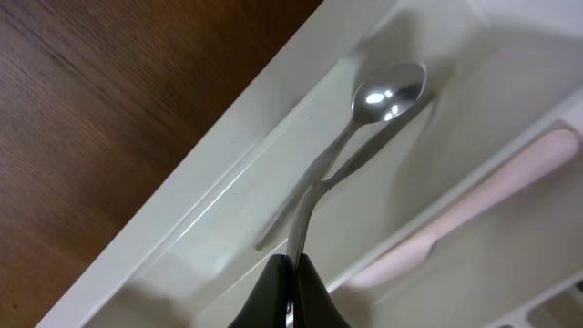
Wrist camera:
Q: In this picture, how far from the camera is the spot @ <387, 91>?
A: 15.3 cm.
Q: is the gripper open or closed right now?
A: it looks closed, with its black fingers around a thin handle.
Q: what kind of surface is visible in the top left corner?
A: dark brown wood-look surface
Q: From the surface at <308, 281>, how far is the pink utensil @ <474, 215>?
A: 15.3 cm.
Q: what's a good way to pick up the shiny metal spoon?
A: grip it by the handle
Q: Estimate depth: the surface at <199, 14>.
A: 14.6 cm.
